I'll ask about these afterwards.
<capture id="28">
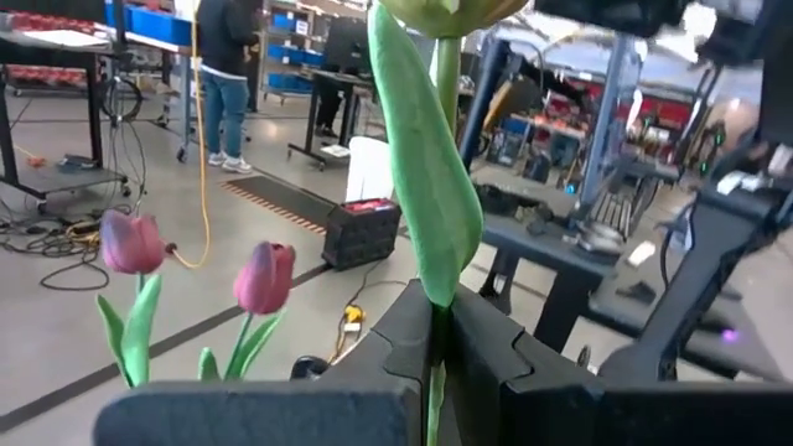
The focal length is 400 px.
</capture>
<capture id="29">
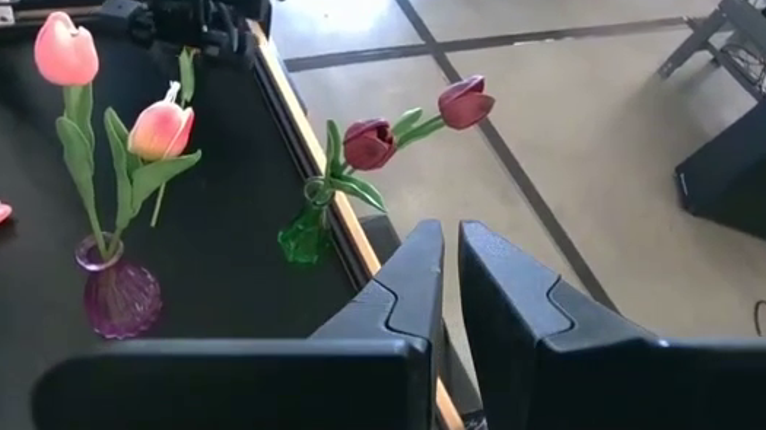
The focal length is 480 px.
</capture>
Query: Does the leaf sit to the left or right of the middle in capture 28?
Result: Left
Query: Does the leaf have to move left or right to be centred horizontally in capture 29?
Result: Right
